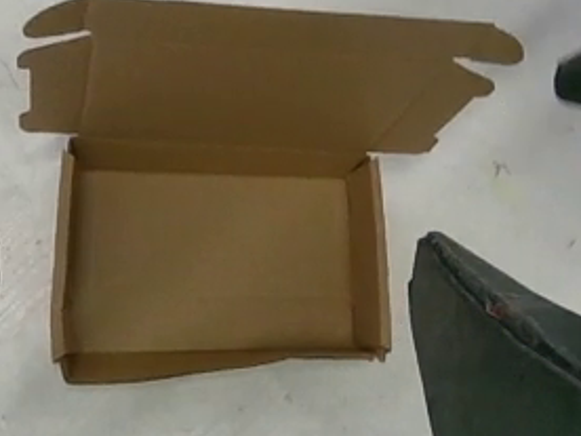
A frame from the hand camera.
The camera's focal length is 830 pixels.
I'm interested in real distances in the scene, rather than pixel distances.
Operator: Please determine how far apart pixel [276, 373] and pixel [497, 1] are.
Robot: ~8.5 inches.
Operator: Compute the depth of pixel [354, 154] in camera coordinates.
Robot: ~13.8 inches.
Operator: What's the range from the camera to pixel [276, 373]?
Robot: ~13.9 inches.
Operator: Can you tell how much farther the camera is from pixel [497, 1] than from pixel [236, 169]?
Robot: ~2.4 inches.
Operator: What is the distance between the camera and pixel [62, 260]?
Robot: ~12.8 inches.
